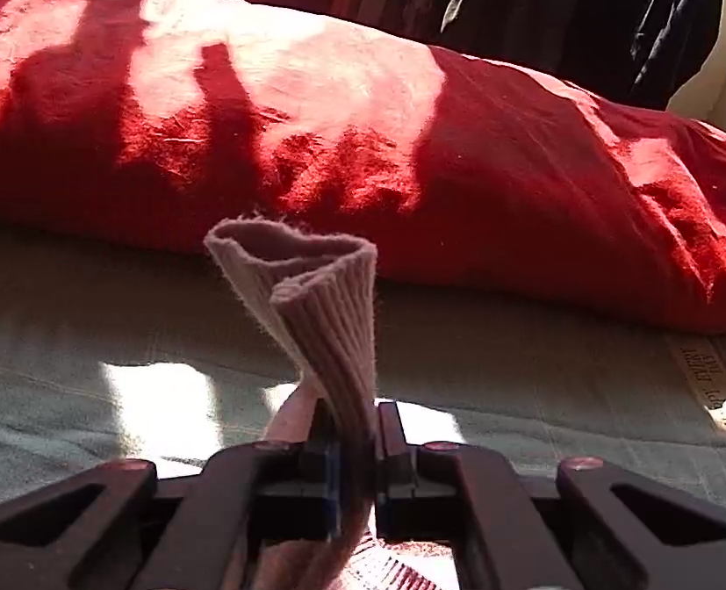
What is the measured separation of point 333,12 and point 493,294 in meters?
1.197

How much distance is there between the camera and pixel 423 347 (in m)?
0.560

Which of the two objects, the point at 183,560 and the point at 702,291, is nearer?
the point at 183,560

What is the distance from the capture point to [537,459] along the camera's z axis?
0.481 meters

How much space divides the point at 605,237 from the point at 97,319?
1.570 ft

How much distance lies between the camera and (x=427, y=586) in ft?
1.180

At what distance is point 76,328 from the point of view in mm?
472

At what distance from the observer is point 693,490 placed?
49.8 cm

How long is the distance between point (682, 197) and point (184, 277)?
0.581 m

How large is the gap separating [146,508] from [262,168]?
49.0 cm

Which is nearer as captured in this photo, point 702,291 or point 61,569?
point 61,569

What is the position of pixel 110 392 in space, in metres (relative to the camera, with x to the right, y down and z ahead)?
(-0.177, 0.070, 0.434)

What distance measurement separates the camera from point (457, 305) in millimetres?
622

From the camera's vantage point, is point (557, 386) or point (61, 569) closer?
point (61, 569)

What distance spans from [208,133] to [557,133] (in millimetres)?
420

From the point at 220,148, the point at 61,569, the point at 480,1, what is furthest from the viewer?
the point at 480,1

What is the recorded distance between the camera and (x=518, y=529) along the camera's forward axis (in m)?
0.075

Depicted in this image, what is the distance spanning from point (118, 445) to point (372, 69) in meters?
0.516

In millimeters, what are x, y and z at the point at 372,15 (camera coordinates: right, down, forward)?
(29, -816, 1793)

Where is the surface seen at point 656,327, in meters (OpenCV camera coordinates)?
(0.335, 0.041, 0.696)

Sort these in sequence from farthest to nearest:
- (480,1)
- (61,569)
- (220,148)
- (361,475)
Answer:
(480,1) → (220,148) → (361,475) → (61,569)

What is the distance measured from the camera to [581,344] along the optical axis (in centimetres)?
63.1

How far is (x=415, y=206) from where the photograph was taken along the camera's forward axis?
22.42 inches
